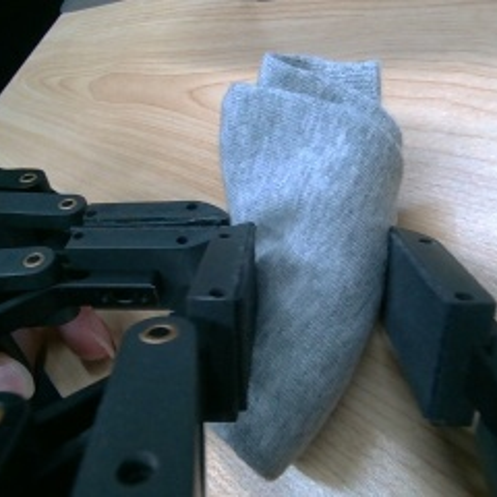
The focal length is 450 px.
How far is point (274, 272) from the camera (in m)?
0.094
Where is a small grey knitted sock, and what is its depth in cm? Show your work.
Pixel: (309, 135)
Edges: (306, 446), (312, 59)
Apparent size = sqrt((312 - 306)^2 + (446 - 59)^2) = 387 px
Actual size ≈ 8.0 cm
Depth = focal length * actual size / apparent size = 450 * 8.0 / 387 = 9.3 cm
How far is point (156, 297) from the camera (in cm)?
10.4
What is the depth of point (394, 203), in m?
0.097
